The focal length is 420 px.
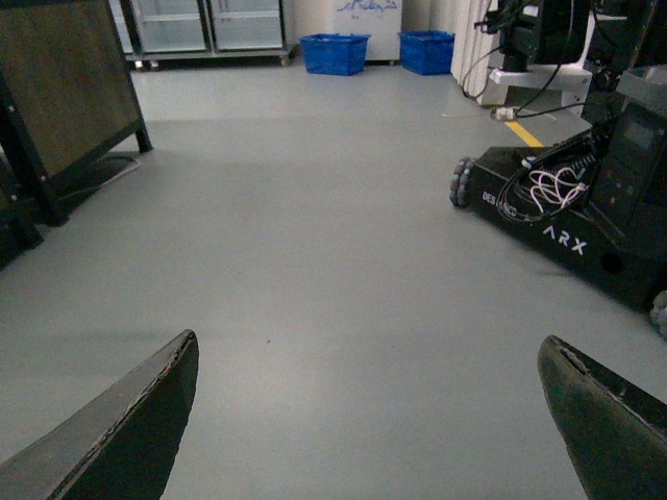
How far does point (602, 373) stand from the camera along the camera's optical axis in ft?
0.270

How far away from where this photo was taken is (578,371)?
84 millimetres

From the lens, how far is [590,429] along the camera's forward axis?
82 millimetres

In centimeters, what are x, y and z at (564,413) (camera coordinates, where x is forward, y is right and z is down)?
(8.9, 5.0, 3.4)

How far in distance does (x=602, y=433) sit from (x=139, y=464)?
0.087m

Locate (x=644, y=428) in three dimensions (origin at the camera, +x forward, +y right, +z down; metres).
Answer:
(0.070, 0.053, 0.029)

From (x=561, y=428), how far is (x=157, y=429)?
0.279ft

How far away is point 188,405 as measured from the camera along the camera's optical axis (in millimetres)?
93

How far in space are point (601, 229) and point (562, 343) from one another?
2.783 ft

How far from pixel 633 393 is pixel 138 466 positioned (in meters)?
0.092

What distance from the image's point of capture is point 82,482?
6.1cm

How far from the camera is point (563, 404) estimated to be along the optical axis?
0.292ft

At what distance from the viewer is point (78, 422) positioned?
6.9 cm

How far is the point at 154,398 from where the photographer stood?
0.078 m

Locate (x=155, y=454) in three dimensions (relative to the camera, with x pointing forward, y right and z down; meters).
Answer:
(0.080, -0.035, 0.039)

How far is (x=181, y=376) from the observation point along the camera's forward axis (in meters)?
0.088
